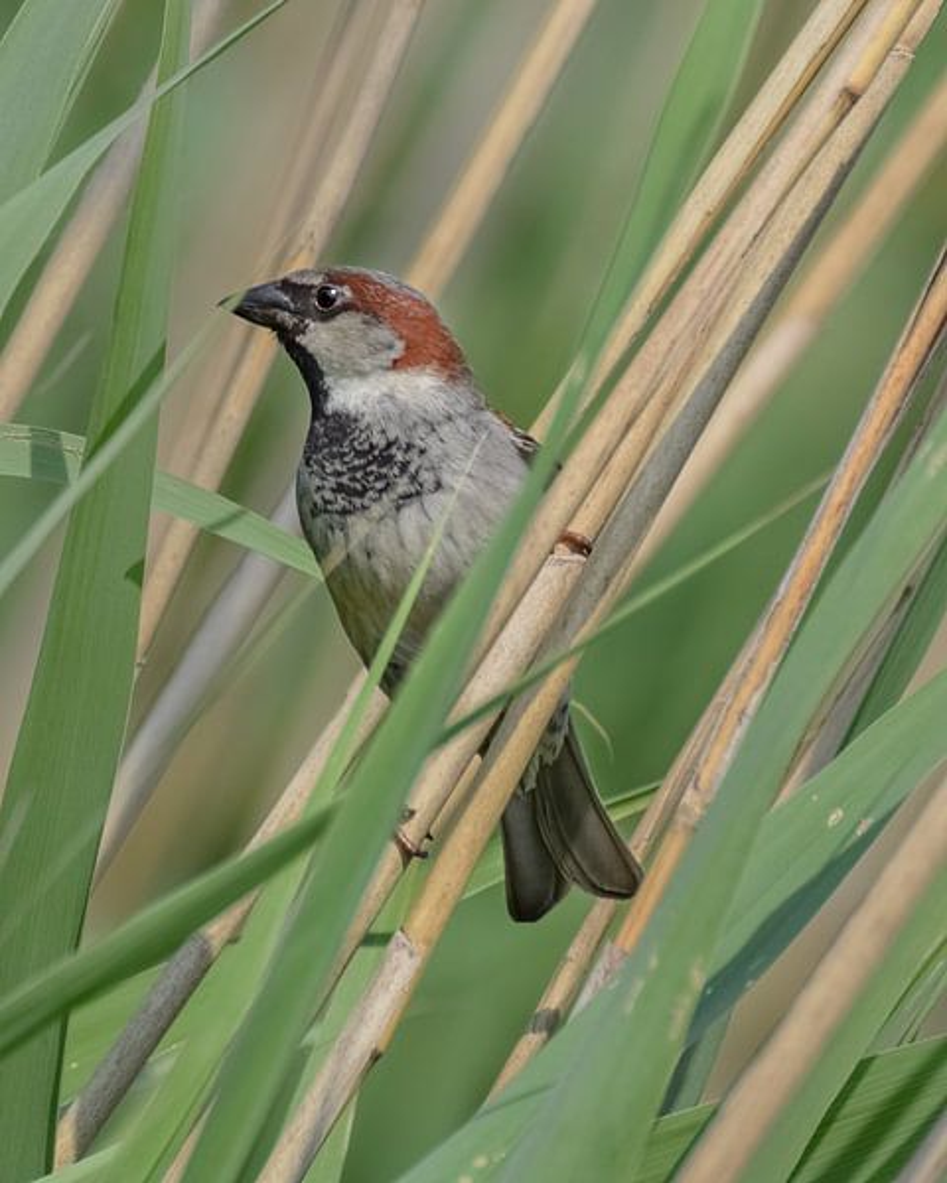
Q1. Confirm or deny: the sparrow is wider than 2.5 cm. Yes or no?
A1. yes

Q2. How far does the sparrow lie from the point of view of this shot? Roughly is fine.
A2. It's 66 cm away.

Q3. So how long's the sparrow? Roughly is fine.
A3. 15 cm, roughly.

